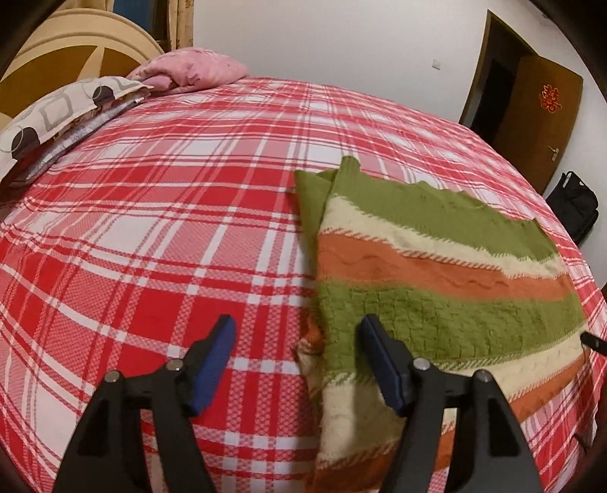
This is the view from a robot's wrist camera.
[request] Depth reading at point (352, 252)? Reply in plain English.
[reply] The z-distance from the camera to point (352, 252) is 13.6 cm.
[request] the striped knit sweater @ (436, 288) vs the plaid bedspread @ (151, 235), which is further away
Reply in plain English.
[reply] Depth comparison of the striped knit sweater @ (436, 288) and the plaid bedspread @ (151, 235): the farther is the plaid bedspread.
[request] camera to point (210, 382) distance pls
Reply in plain English.
[reply] Point (210, 382) appears at a camera distance of 7.6 cm.
[request] Camera-to-point (228, 237) range? Reply in plain English.
[reply] Point (228, 237) sits 16.2 cm from the camera.
